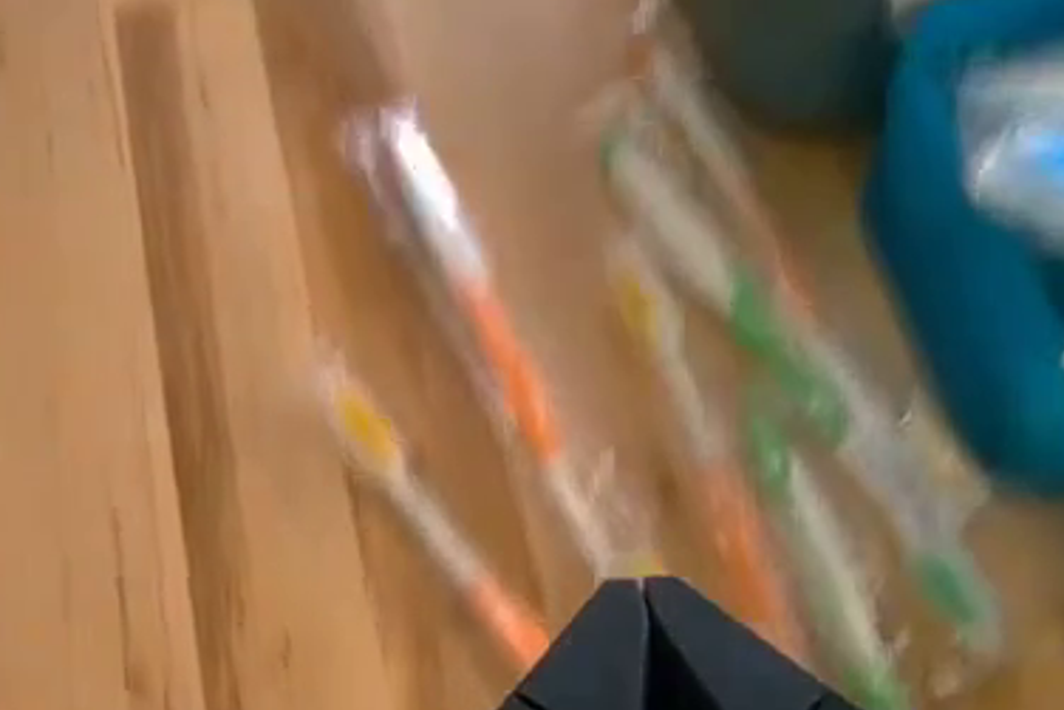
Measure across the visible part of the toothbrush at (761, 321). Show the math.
True span ≈ 18.0 cm
Edges: (615, 135), (1001, 626)
Apparent span = √((1001 − 615)² + (626 − 135)²) = 625 px
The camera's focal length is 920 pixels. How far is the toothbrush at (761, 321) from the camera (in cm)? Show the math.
Depth = focal length × true span ÷ apparent span = 920 × 18.0 ÷ 625 = 26.5 cm
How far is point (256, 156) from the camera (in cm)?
28.2
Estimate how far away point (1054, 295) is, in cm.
23.6
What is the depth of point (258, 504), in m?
0.241
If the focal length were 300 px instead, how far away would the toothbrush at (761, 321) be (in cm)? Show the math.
Depth = focal length × true span ÷ apparent span = 300 × 18.0 ÷ 625 = 8.6 cm
